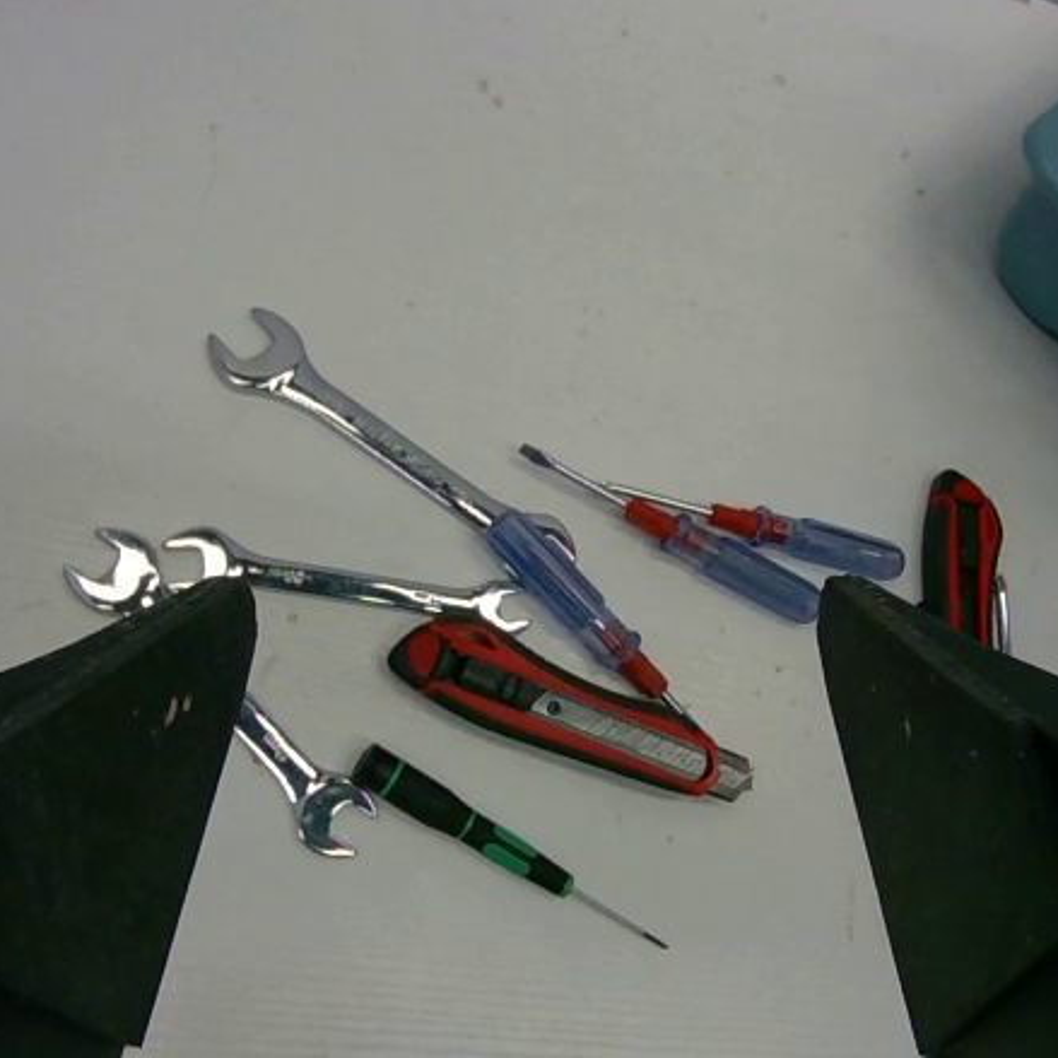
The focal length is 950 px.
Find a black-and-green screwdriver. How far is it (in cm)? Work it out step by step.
Location: (468, 830)
Edge pixels: (360, 760), (664, 943)
Apparent size = √((664 - 360)² + (943 - 760)²) = 355 px
Actual size ≈ 14.5 cm
Depth = focal length · actual size / apparent size = 950 · 14.5 / 355 = 38.8 cm
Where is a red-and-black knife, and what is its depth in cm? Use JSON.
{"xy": [565, 709], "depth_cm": 38.0}
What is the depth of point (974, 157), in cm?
58.4
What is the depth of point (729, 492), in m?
0.46
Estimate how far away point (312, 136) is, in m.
0.45
